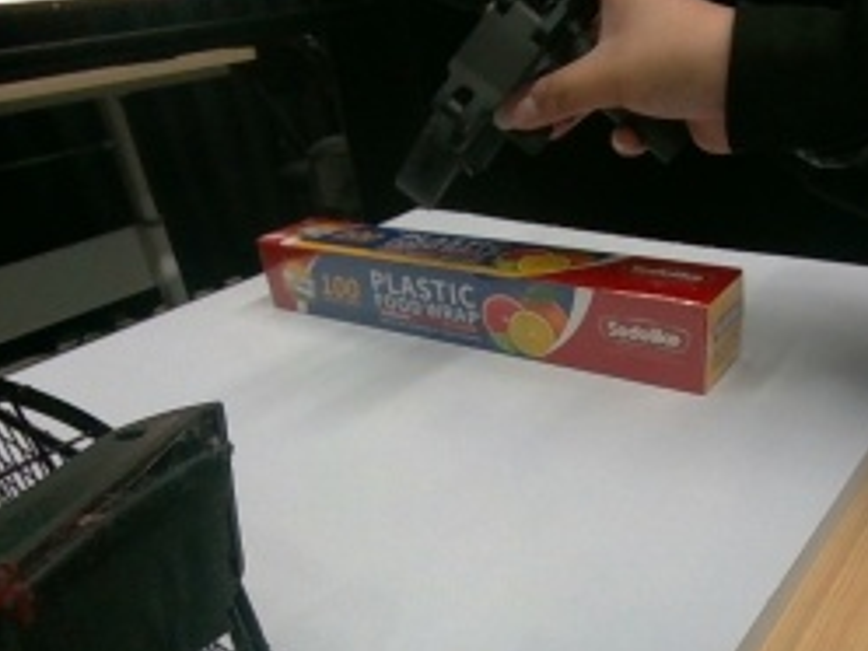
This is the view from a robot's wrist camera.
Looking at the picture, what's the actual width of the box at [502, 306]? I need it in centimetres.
6.4
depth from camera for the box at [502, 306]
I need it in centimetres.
44.3
